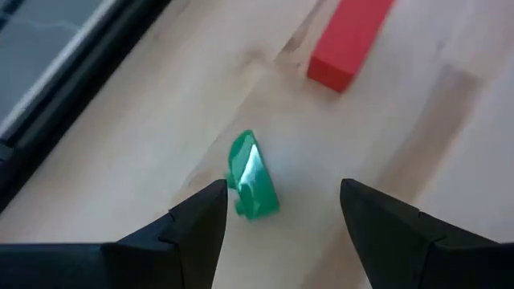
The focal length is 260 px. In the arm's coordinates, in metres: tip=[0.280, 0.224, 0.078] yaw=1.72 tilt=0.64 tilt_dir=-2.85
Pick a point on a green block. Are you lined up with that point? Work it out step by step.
Green block: pixel (250, 177)
Going straight down, the gripper lands at: (285, 203)
Offset right in the picture ≈ -0.018 m
Offset up in the picture ≈ 0.013 m
Picture right, in the arm's axes = (cos(yaw), sin(yaw)) = (cos(1.72), sin(1.72)) = (-0.149, 0.989)
Picture up, in the arm's axes = (-sin(yaw), cos(yaw)) = (-0.989, -0.149)
Move = offset right * picture right + offset up * picture up = -0.018 * (-0.149, 0.989) + 0.013 * (-0.989, -0.149) = (-0.010, -0.020) m
New position = tip + move = (0.280, 0.224) + (-0.010, -0.020) = (0.270, 0.204) m
Length of the move = sqrt((-0.010)^2 + (-0.020)^2) = 0.022 m
Lined up (within 0.02 m)? 0.022 >= 0.02, so no
